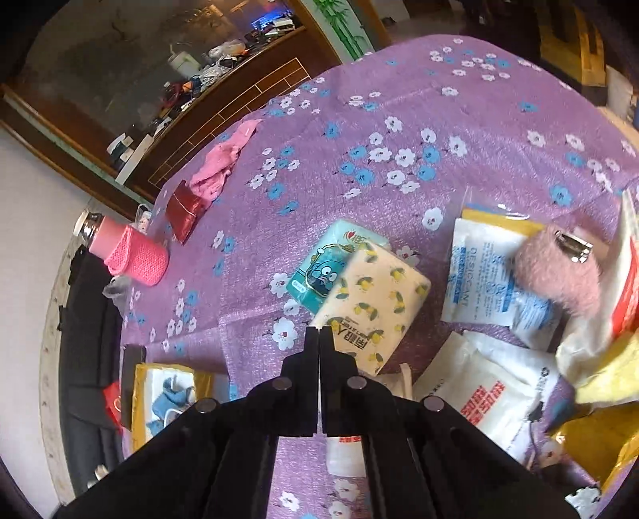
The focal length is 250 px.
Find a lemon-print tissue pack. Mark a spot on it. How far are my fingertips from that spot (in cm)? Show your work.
Where the fingertips would meet: at (320, 337), depth ≈ 12.9 cm
Lemon-print tissue pack: at (376, 298), depth ≈ 13.4 cm
Forward = object depth - fingertip depth = 13.4 - 12.9 = 0.5 cm
Right of the fingertips ≈ 3.1 cm
Down from the fingertips ≈ -2.0 cm
Total distance = sqrt(forward^2 + right^2 + down^2) = sqrt(0.5^2 + 3.1^2 + (-2.0)^2) = 3.7 cm
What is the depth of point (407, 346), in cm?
15.2
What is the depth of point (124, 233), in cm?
29.7
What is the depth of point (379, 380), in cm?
14.9
